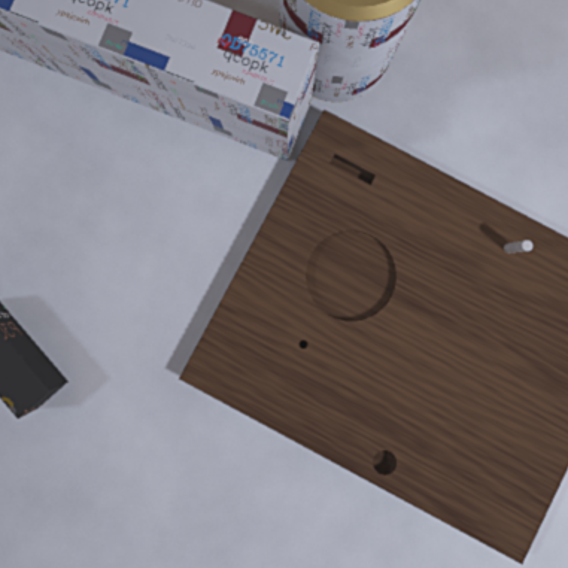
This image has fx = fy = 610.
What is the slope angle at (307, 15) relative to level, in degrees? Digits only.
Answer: 90
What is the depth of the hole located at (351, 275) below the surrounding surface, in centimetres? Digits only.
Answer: 0.6
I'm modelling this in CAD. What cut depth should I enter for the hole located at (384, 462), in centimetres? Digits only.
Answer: 1.0
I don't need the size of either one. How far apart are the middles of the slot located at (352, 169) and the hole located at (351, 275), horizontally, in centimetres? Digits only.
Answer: 6.1
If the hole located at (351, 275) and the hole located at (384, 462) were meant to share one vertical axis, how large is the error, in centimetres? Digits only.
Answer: 10.4
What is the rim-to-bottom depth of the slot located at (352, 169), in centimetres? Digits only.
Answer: 1.1
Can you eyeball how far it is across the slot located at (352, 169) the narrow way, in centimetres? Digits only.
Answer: 0.7
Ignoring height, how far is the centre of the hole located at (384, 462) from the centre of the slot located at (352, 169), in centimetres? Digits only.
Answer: 16.4
